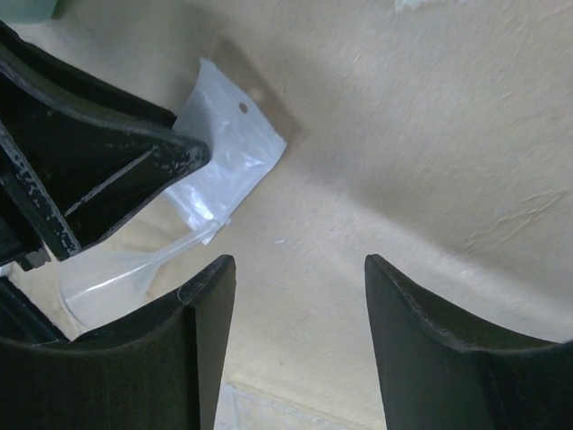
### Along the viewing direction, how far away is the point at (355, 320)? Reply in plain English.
The depth of the point at (355, 320) is 20.1 centimeters.

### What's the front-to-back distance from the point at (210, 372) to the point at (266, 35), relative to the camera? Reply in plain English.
The point at (266, 35) is farther from the camera than the point at (210, 372) by 8.0 centimeters.

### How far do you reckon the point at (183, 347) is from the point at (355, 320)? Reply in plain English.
The straight-line distance between the point at (183, 347) and the point at (355, 320) is 13.4 centimeters.

